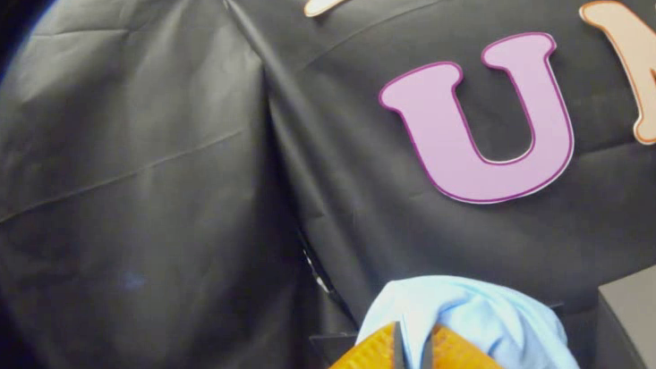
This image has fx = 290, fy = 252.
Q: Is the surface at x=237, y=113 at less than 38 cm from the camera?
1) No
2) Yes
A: 1) No
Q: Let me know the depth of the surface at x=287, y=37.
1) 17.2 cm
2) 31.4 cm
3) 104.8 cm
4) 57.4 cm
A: 4) 57.4 cm
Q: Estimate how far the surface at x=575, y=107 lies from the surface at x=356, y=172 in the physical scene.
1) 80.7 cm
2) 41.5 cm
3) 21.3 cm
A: 2) 41.5 cm
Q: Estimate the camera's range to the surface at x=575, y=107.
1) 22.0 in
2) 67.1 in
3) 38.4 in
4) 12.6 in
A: 4) 12.6 in
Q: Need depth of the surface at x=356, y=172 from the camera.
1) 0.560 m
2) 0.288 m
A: 1) 0.560 m
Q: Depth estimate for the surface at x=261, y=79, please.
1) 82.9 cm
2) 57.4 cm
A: 2) 57.4 cm
